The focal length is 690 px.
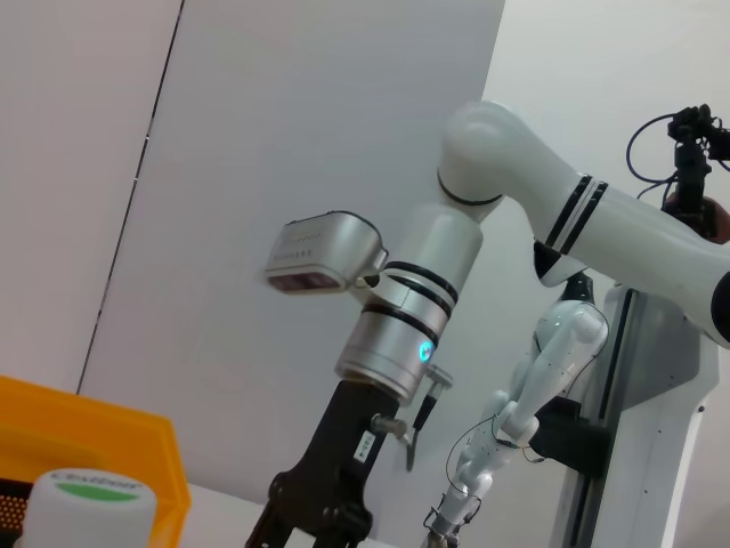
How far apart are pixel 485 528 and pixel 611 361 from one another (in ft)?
2.73

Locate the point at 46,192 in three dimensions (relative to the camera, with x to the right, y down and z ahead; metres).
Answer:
(-0.303, -0.083, 0.684)

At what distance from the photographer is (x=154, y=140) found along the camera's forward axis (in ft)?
2.81

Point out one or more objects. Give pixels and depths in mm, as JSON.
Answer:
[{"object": "bottle cap", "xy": [92, 502], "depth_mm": 174}]

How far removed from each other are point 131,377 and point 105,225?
185 millimetres

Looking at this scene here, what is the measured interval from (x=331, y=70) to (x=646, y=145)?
1.75m

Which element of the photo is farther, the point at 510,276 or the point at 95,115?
the point at 510,276

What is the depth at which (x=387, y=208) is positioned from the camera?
84.5 cm

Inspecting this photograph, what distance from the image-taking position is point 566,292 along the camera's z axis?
206.9cm

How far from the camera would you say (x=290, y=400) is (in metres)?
0.83

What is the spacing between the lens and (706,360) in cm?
177.8

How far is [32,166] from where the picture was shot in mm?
653

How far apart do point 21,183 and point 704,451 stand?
286.5cm

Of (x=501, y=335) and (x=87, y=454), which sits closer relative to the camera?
(x=87, y=454)

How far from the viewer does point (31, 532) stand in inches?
6.86

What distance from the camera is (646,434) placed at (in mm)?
1818

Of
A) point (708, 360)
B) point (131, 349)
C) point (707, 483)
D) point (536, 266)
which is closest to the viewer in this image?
point (131, 349)

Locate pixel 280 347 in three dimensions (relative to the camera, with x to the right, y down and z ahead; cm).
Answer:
(-9.4, 8.5, 84.0)
